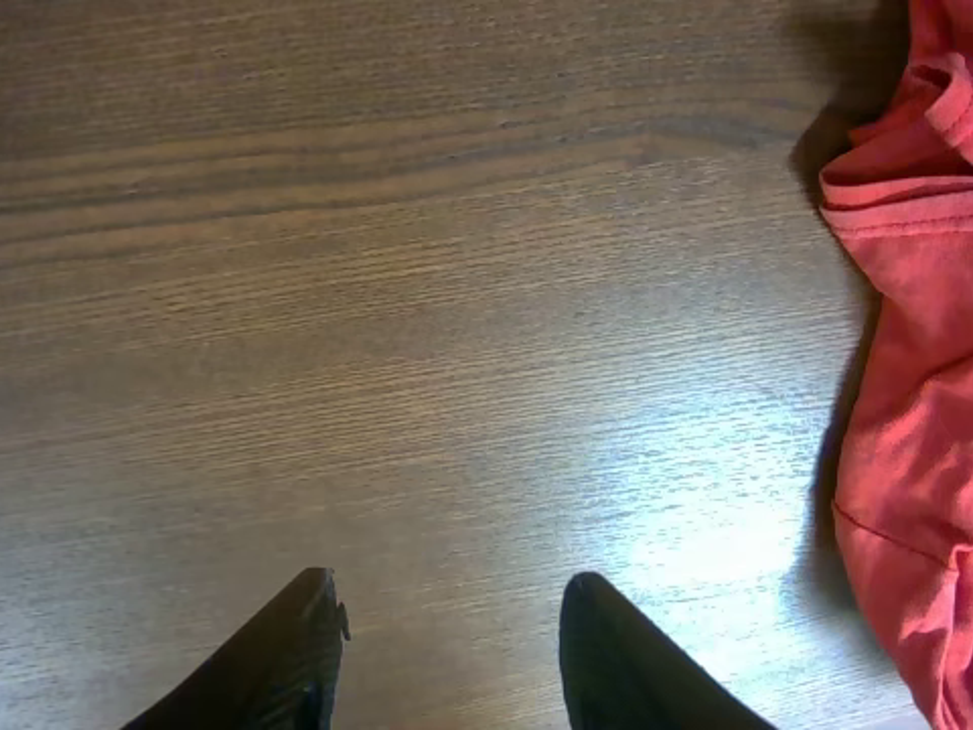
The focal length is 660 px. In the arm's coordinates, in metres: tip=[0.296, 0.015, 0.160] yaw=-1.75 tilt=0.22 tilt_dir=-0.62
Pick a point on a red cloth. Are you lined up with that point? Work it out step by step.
Red cloth: at (965, 183)
Spot straight below the gripper: (409, 355)
Error right in the picture ≈ 0.184 m
Error up in the picture ≈ 0.067 m
Picture right, in the arm's axes = (cos(yaw), sin(yaw)) = (cos(-1.75), sin(-1.75)) = (-0.178, -0.984)
Picture up, in the arm's axes = (-sin(yaw), cos(yaw)) = (0.984, -0.178)
Move = error right × picture right + error up × picture up = 0.184 × (-0.178, -0.984) + 0.067 × (0.984, -0.178) = (0.033, -0.193) m
Target = tip + move = (0.296, 0.015) + (0.033, -0.193) = (0.329, -0.178) m
Length of the move = √(0.033² + (-0.193)²) = 0.196 m
Lined up (within 0.02 m)? 0.196 ≥ 0.02, so no
